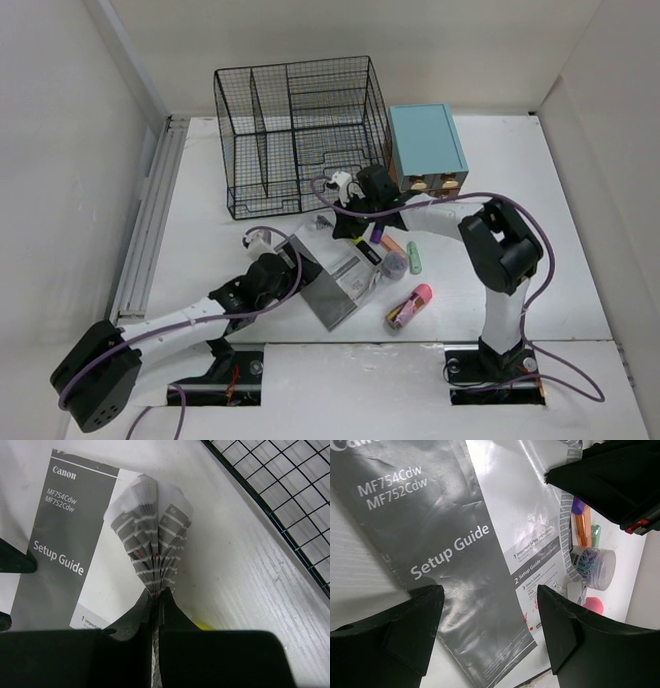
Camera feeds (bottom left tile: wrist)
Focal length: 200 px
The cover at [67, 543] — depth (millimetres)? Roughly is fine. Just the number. 194
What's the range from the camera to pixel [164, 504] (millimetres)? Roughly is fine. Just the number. 132
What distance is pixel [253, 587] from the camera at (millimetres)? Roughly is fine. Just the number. 150
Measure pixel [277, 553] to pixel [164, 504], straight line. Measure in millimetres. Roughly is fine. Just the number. 87
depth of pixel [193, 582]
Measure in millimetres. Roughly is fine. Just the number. 164
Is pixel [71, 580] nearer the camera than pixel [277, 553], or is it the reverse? pixel [277, 553]
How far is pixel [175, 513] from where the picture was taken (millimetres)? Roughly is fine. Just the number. 134
